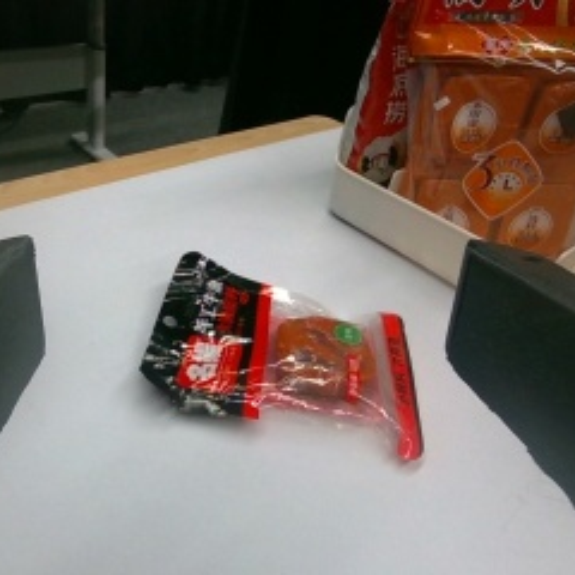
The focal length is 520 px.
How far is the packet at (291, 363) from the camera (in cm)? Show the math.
Actual size ≈ 15.5 cm
Endpoints: (157, 321), (415, 402)
Apparent size = sqrt((415 - 157)^2 + (402 - 321)^2) = 270 px
Distance = focal length * actual size / apparent size = 520 * 15.5 / 270 = 29.9 cm
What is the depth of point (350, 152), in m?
0.431
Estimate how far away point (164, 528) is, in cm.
22.8
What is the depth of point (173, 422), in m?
0.273
